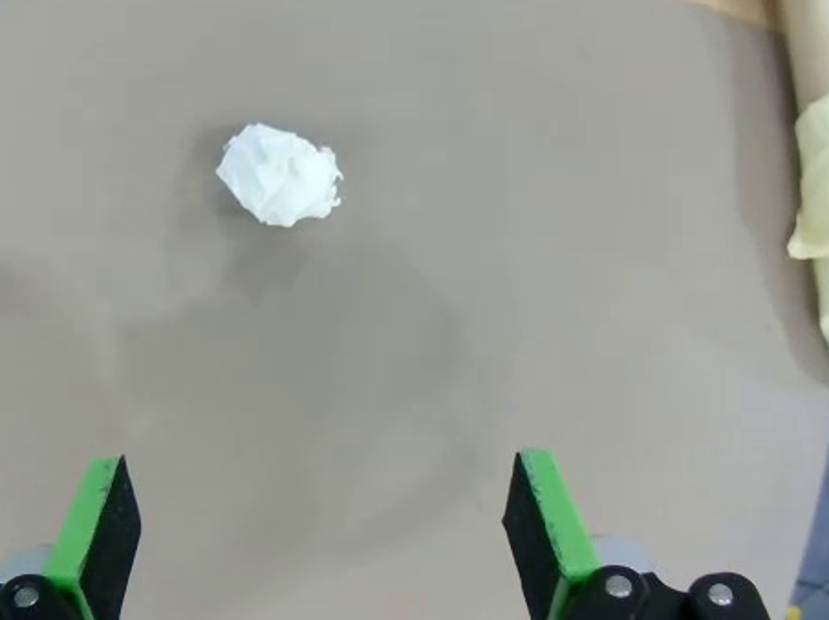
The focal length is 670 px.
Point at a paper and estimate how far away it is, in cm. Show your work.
Pixel: (280, 176)
Edges: (223, 158), (338, 200)
Size in pixels = √((338 - 223)² + (200 - 158)²) = 122 px
Real size ≈ 5.4 cm
Distance from the camera = focal length × real size / size in pixels = 670 × 5.4 / 122 = 29.7 cm
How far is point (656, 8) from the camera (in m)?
0.327
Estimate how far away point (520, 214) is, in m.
0.325
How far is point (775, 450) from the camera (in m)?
0.361
